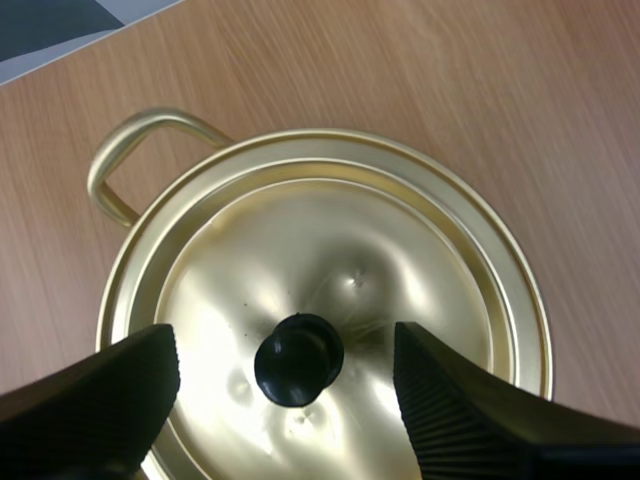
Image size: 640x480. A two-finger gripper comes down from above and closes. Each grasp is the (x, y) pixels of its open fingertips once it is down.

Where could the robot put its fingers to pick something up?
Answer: [[267, 298], [353, 402]]

